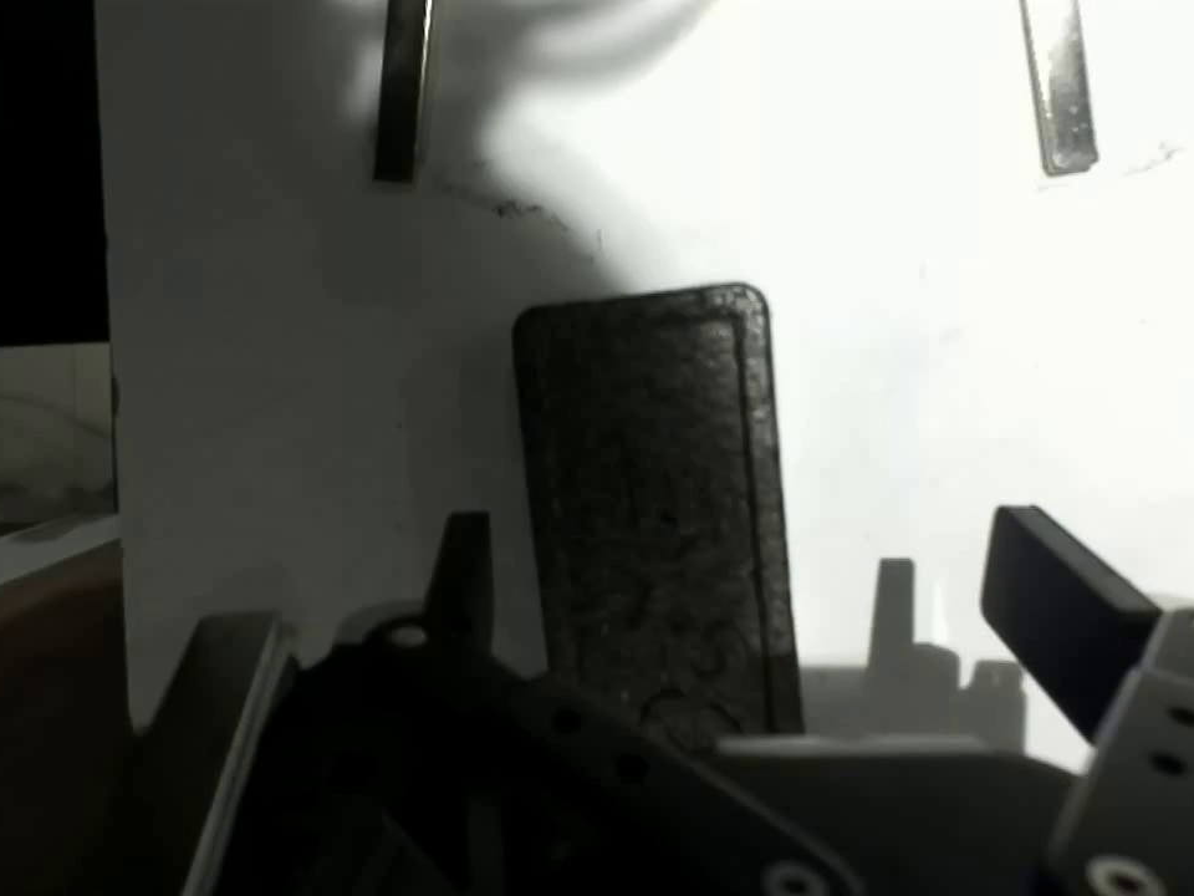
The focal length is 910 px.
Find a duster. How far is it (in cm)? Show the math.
Location: (649, 462)
Edges: (532, 535), (784, 512)
Size in the image = sqrt((784 - 532)^2 + (535 - 512)^2) = 253 px
True size ≈ 5.2 cm
Depth = focal length * true size / size in the image = 910 * 5.2 / 253 = 18.7 cm
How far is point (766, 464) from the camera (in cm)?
18.4
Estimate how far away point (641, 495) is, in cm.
18.8
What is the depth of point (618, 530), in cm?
18.8
